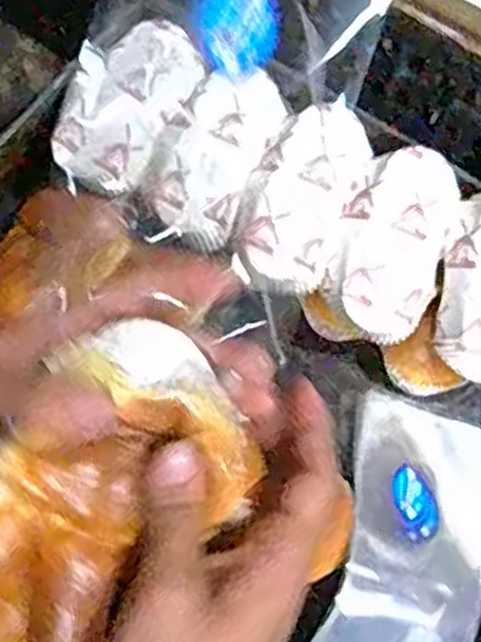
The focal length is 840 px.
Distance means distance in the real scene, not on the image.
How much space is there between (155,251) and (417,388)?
21.7 cm

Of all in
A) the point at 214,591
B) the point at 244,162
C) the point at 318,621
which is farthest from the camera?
the point at 244,162

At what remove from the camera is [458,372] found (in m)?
0.588

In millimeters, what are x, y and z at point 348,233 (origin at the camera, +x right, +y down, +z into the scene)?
(77, -62, 592)

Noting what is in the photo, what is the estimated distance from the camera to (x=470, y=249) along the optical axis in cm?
58.4

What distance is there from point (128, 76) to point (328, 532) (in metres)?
0.356

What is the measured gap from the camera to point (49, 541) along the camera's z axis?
30.6cm

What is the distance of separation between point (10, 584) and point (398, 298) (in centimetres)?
34.7

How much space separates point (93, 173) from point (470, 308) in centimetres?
28.5

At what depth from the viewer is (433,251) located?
59.4 centimetres

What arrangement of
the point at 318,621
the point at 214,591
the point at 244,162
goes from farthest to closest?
the point at 244,162 > the point at 318,621 > the point at 214,591

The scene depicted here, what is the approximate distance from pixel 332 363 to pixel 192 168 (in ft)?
0.581

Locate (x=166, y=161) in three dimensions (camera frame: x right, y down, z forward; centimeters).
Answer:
(-5.4, -11.6, 59.6)

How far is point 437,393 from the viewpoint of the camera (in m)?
0.628

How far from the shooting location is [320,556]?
0.565m

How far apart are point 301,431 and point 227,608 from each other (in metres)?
0.069

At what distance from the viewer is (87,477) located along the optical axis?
0.303 meters

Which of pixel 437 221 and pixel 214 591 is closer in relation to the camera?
pixel 214 591

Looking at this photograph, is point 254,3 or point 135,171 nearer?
point 254,3

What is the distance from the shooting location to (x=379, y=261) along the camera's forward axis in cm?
58.1

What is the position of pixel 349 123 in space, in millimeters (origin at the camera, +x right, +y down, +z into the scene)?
(82, -149, 619)

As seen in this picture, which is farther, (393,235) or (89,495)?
(393,235)

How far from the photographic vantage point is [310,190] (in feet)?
1.947
